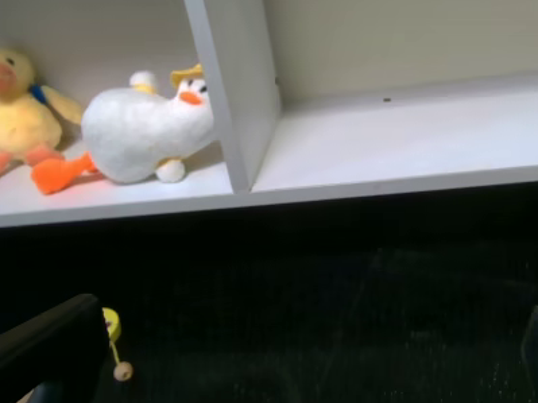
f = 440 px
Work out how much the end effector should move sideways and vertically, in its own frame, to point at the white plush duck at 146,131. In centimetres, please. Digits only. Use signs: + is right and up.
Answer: -13.2, -5.7
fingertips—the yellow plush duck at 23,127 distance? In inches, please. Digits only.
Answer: 16.8
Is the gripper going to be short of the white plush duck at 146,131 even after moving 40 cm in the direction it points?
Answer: No.
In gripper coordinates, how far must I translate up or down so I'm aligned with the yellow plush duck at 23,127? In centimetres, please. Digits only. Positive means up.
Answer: -8.7
